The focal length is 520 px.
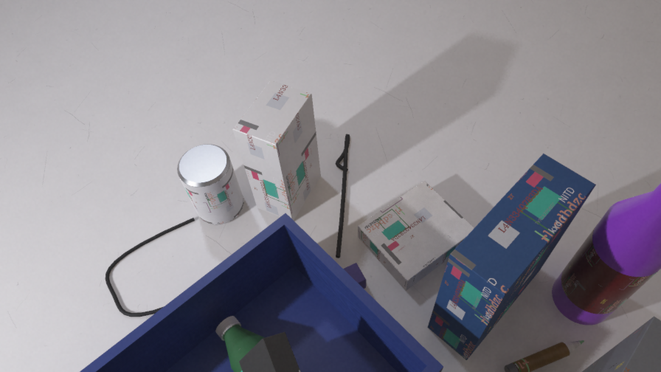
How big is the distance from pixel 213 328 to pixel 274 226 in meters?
0.168

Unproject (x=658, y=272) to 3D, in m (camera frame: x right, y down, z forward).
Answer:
(0.450, 0.119, 0.712)

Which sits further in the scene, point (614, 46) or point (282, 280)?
point (614, 46)

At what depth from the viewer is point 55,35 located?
1066 millimetres

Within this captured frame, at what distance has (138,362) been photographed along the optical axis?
23.83 inches

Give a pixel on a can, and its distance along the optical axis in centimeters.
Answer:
(211, 183), 70.3 centimeters

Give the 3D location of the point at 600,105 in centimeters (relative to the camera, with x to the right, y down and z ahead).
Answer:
(46.1, -13.7, 88.7)

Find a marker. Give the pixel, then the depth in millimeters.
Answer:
(543, 357), 639 millimeters

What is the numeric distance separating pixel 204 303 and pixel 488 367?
0.362 m

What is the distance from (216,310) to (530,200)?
40.0cm

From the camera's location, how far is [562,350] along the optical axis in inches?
25.31

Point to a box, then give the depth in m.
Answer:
(414, 234), 0.727 m

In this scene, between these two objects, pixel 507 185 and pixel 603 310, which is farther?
pixel 507 185

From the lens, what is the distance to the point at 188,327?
0.637 metres

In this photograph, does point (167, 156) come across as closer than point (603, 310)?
No

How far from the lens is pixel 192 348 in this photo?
681 mm

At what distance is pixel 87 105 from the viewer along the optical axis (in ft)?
3.113

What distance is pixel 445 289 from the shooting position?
570 millimetres

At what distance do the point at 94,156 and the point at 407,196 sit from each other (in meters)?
0.532

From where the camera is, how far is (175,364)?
2.201 feet
